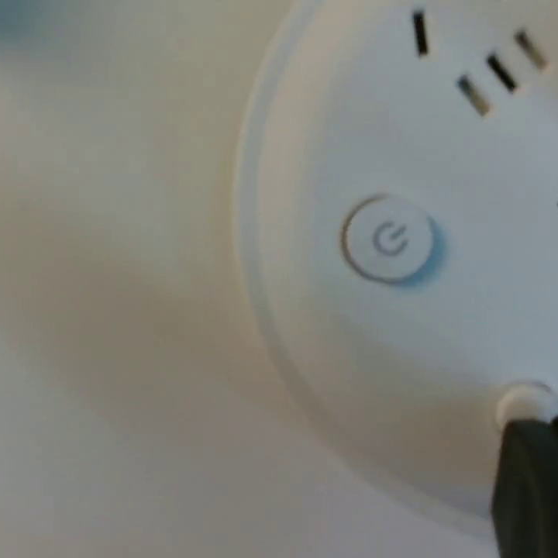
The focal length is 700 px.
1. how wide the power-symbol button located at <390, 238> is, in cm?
The power-symbol button located at <390, 238>: about 1.8cm.
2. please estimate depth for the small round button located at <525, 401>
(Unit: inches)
The camera is 5.4in from the small round button located at <525, 401>.
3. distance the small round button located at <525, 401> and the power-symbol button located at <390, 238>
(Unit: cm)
Looks like 4.1cm.
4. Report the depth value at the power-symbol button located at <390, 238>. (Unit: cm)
13.4cm, roughly.
